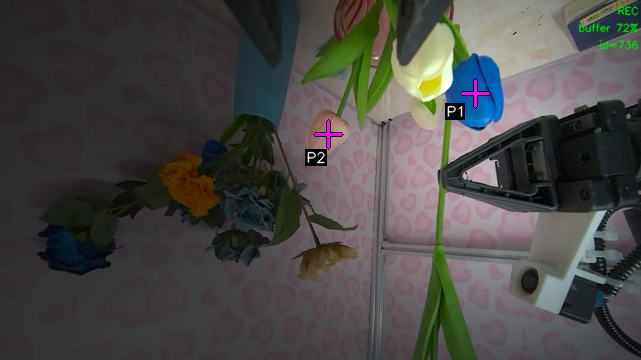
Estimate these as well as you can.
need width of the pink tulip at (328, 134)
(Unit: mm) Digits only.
34
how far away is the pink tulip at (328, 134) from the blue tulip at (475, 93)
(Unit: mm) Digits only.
126
